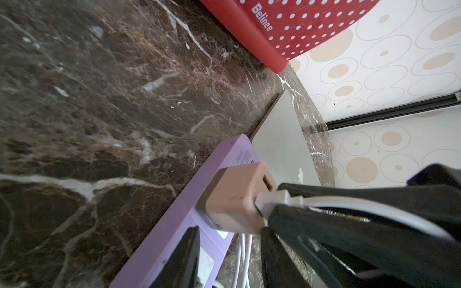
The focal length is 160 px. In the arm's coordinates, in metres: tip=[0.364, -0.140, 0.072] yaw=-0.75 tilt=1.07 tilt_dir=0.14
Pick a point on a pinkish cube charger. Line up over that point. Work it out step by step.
Pinkish cube charger: at (237, 197)
Going straight down, the gripper lands at: (172, 223)
Offset right in the image ≈ -0.002 m
Offset up in the image ≈ 0.020 m
Image right, in the arm's axes = (cos(yaw), sin(yaw)) = (cos(-0.75), sin(-0.75)) = (0.732, -0.682)
Image up, in the arm's axes = (-sin(yaw), cos(yaw)) = (0.682, 0.732)
Move = offset right * image right + offset up * image up = -0.002 * (0.732, -0.682) + 0.020 * (0.682, 0.732) = (0.012, 0.016) m
Target = tip + move = (0.364, -0.140) + (0.012, 0.016) = (0.376, -0.124) m
Length of the move = sqrt(0.012^2 + 0.016^2) = 0.02000 m
Already lined up (within 0.02 m)? 0.02000 >= 0.02, so no
